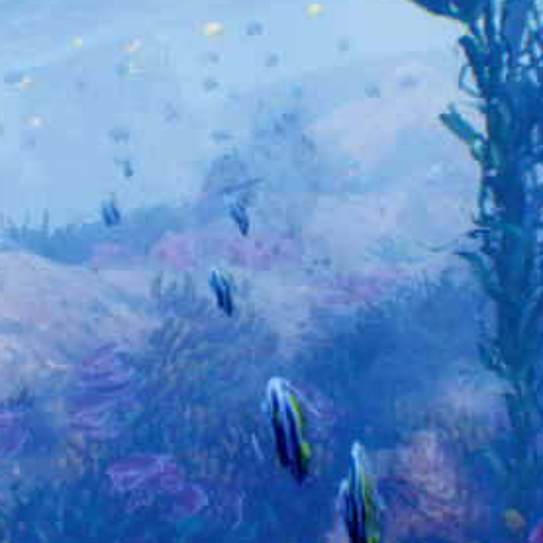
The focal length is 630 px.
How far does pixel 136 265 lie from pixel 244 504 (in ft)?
30.5

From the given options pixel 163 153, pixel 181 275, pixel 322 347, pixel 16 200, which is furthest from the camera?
pixel 16 200

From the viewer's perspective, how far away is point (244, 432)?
943 centimetres

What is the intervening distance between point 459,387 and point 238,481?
14.6ft

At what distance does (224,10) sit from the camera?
4609 centimetres

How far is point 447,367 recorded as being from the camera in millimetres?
12354

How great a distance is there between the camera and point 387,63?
3653 centimetres

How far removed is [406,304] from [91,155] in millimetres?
25483

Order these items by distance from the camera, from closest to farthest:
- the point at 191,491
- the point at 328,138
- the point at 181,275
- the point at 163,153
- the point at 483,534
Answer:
the point at 483,534 < the point at 191,491 < the point at 181,275 < the point at 328,138 < the point at 163,153

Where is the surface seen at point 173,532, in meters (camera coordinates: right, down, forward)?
(-1.29, 3.38, 7.87)

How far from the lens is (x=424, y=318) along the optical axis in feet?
45.4

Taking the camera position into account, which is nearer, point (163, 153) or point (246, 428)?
point (246, 428)

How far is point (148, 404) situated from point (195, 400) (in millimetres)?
895

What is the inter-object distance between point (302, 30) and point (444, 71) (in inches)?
1564

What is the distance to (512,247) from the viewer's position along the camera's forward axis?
669 cm

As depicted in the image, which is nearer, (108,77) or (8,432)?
(8,432)

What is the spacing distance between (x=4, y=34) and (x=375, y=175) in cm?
2280

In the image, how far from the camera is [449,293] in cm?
1317

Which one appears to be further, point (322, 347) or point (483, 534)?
point (322, 347)

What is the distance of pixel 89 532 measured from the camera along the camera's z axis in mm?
7926

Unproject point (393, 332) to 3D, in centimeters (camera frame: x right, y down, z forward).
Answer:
(228, 125, 1326)

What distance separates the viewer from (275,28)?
6439cm

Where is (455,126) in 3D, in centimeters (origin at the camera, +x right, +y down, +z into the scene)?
(164, -134, 646)
